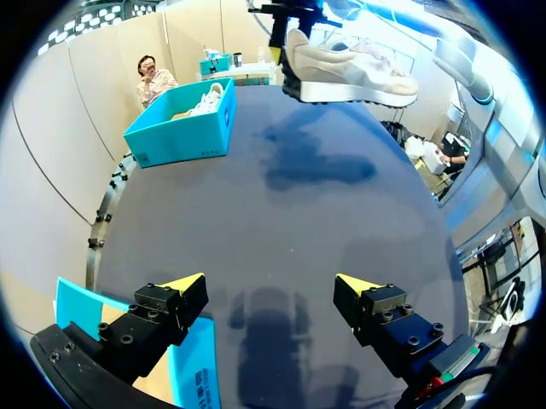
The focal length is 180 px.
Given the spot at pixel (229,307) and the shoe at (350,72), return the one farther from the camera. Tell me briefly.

The spot at pixel (229,307), by depth.

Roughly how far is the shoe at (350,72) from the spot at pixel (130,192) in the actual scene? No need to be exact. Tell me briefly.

I'd say 592 mm.

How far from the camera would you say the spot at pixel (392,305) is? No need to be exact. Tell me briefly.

Looks like 59 mm.

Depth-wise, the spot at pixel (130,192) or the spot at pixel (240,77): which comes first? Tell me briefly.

It looks like the spot at pixel (130,192) is nearer.

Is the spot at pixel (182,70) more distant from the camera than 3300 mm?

No.

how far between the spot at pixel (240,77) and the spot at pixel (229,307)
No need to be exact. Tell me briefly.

~2373 mm

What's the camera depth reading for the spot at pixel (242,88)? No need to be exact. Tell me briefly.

That's 831 mm.

